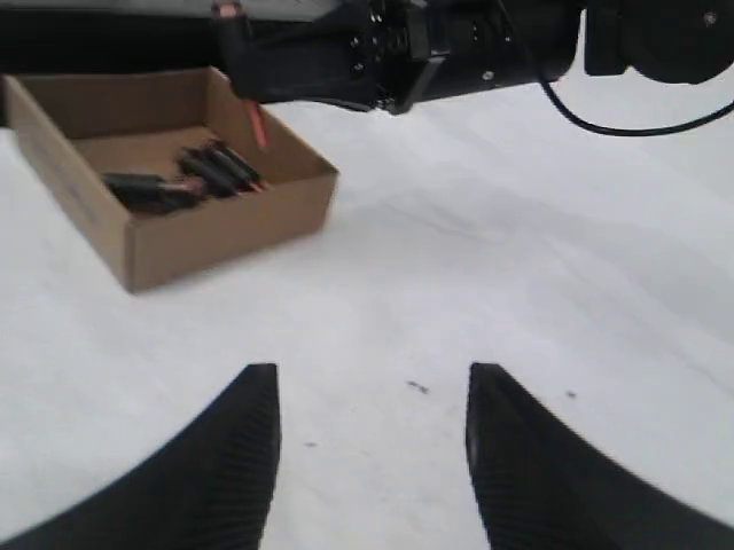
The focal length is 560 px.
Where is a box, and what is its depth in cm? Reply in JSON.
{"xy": [83, 126], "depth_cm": 41.9}
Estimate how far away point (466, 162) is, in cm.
63.8
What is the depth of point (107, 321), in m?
0.298
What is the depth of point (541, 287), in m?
0.484
